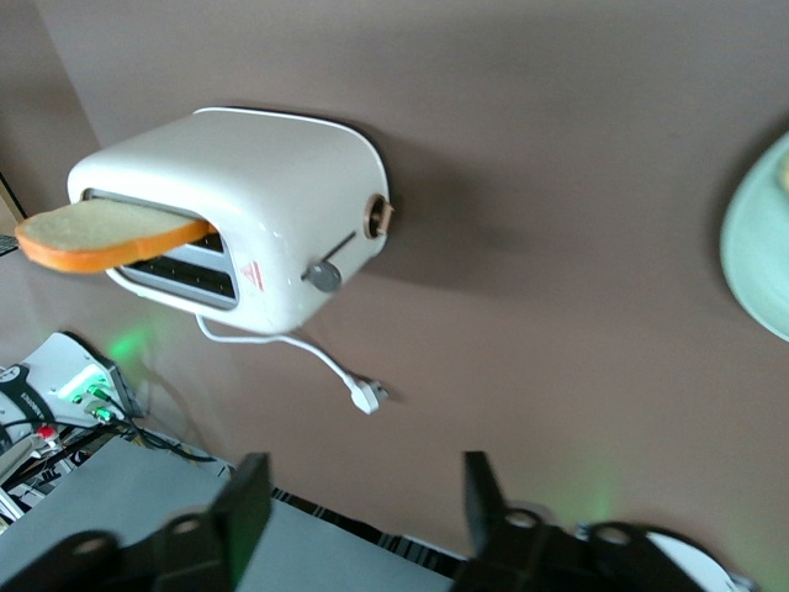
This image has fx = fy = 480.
If I tell the robot to shift its gripper leftward in the camera frame, will that help it reach the toaster at [284, 185]?
A. yes
B. no
Answer: A.
Gust hitting the plate at [755, 259] on its centre-facing side: would it move right or left in the photo?
A. left
B. right
Answer: B.
